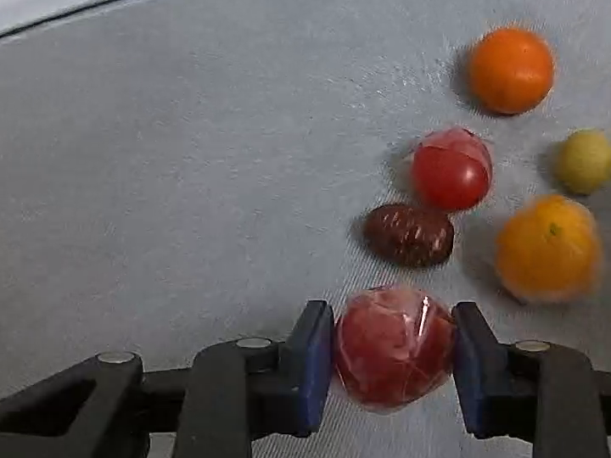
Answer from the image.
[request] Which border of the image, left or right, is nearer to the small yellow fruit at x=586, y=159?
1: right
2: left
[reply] 1
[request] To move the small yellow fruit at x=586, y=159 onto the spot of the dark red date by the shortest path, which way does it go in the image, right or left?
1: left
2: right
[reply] 1
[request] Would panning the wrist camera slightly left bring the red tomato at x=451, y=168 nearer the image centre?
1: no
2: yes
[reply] 1
